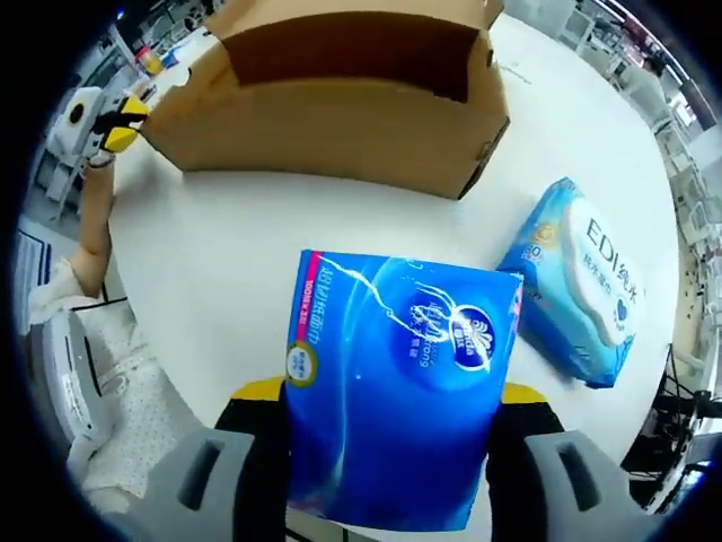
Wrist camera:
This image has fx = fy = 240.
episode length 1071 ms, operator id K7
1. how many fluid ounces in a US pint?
There are 16 US fluid ounces in a US pint.
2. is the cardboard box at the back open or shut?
Open
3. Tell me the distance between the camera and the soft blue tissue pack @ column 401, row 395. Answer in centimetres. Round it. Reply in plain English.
Its depth is about 7 centimetres.
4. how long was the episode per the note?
1071 ms
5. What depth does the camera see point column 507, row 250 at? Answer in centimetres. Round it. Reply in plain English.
Around 16 centimetres.
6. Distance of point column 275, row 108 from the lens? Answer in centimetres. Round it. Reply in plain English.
Point column 275, row 108 sits about 10 centimetres away.
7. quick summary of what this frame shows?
A gripper holds a blue tissue pack over a white table, with a cardboard box and a light blue wipes pack nearby and another gripper at the left.
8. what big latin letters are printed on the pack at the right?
EDI
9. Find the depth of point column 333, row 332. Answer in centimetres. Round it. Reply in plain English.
About 7 centimetres.
